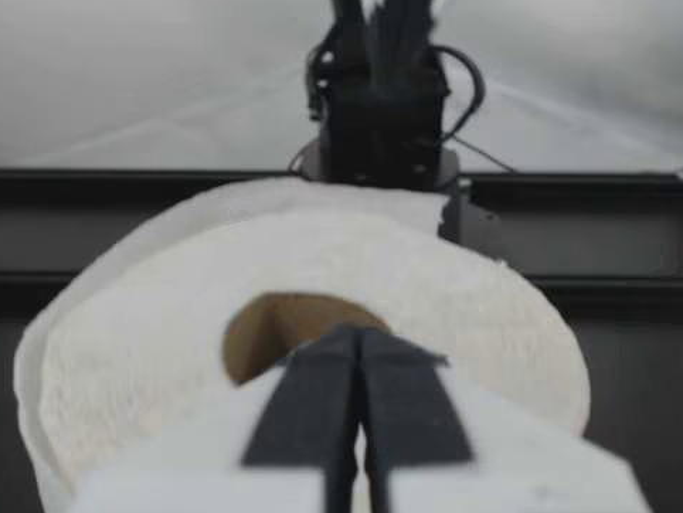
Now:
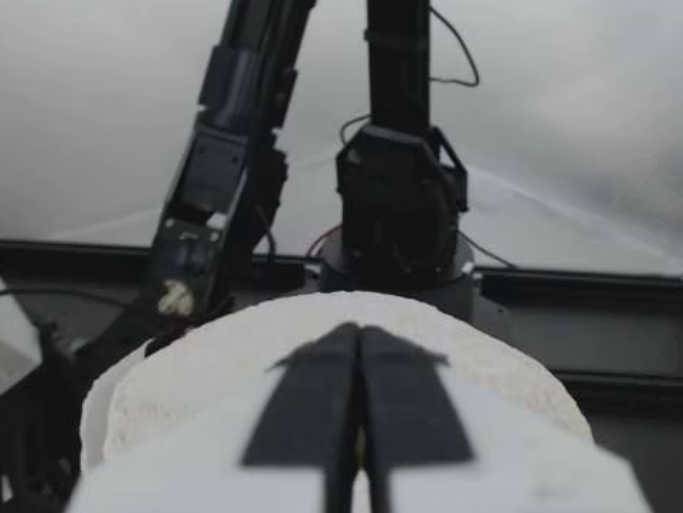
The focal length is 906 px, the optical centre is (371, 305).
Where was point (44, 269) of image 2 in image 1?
[18, 198]
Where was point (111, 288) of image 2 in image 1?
[87, 213]
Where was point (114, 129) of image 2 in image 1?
[78, 46]
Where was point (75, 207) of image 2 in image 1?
[46, 131]
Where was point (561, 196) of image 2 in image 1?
[550, 94]
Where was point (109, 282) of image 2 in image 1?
[85, 208]
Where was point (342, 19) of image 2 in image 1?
out of view
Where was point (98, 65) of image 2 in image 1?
out of view
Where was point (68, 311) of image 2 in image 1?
[44, 239]
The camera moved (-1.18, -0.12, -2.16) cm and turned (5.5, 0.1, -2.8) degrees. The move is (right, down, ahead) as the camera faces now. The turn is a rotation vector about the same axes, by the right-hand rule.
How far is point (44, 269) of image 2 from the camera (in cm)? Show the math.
In image 1: (18, 198)
Lens distortion: small
Corrected for the turn = (18, 198) rotated by (-5.5, -0.1, 2.8) degrees = (22, 268)
Parallax in x = 22 - 44 = -22 px
Pixels from centre = 22 - 371 = -349 px
Depth = (focal length * move right - pixels from centre * move ahead) / parallax = (906 * (-1.18) - (-349) * (-2.16)) / (-22) = (-1069.08 - 753.84) / (-22) = -1822.92 / (-22) = 82.9 cm
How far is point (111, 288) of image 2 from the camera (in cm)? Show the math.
In image 1: (87, 213)
Lens distortion: small
Corrected for the turn = (87, 213) rotated by (-5.5, -0.1, 2.8) degrees = (90, 287)
Parallax in x = 90 - 111 = -21 px
Pixels from centre = 90 - 371 = -281 px
Depth = (focal length * move right - pixels from centre * move ahead) / parallax = (906 * (-1.18) - (-281) * (-2.16)) / (-21) = (-1069.08 - 606.96) / (-21) = -1676.04 / (-21) = 79.8 cm
